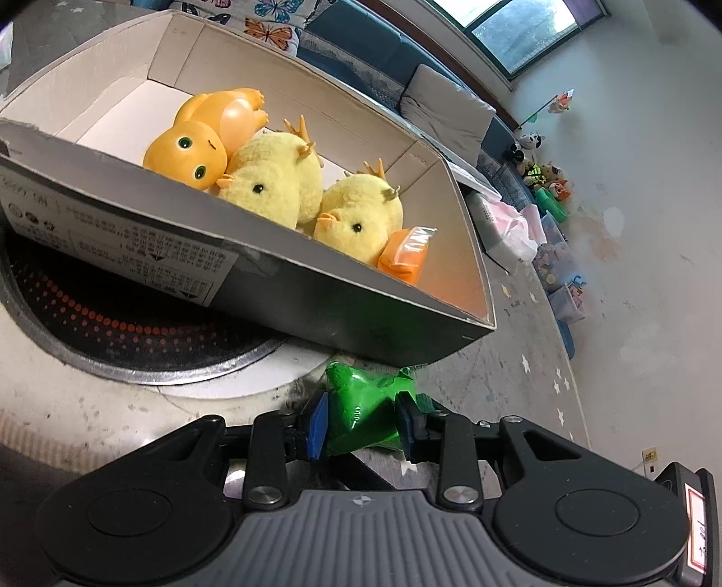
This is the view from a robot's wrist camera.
Q1. Give me the range from the camera to pixel (220, 353). Give it in centimetres.
A1. 15.3

Q2. what is distance of pixel (471, 341) to the camera
Give it in centimetres.
A2. 19.0

Q3. Checking: how far is pixel (321, 55) from my camera right now in centimetres?
A3. 127.6

Q4. What's the spatial distance between pixel (434, 352) and pixel (331, 85) in centimetres?
A4. 21.5

